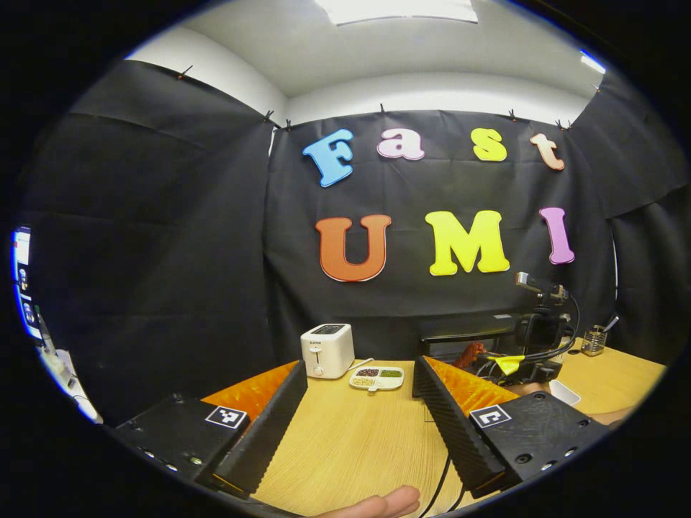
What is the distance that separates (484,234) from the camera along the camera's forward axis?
2.564 ft

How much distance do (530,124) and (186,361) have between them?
1.940m

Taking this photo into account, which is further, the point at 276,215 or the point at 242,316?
the point at 276,215

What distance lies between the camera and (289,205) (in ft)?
3.093

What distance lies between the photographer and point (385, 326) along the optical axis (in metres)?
0.818

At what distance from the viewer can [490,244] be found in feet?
2.517

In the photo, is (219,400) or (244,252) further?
(244,252)

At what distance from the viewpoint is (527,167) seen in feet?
2.415

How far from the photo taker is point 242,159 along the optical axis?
816 millimetres

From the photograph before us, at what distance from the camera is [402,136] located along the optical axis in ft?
3.059

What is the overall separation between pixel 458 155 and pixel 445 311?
2.547 feet

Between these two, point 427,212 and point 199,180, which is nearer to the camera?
point 199,180

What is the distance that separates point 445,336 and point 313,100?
1610mm

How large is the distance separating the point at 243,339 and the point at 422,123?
1.349m

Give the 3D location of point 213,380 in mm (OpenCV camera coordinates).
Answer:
(-475, 475, 600)

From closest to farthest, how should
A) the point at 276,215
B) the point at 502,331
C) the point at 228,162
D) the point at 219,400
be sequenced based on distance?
the point at 219,400
the point at 502,331
the point at 228,162
the point at 276,215

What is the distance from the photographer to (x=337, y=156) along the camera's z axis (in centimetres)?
98.7

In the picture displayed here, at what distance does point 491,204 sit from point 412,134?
1.737 feet

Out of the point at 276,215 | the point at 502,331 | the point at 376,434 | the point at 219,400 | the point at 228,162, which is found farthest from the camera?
the point at 276,215

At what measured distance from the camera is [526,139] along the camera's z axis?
736 mm

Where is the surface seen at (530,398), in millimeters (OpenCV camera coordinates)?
(75, 66, 54)

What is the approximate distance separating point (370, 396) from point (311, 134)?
126.4 cm

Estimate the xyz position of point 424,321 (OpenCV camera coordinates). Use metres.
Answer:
(0.287, 0.260, 0.782)
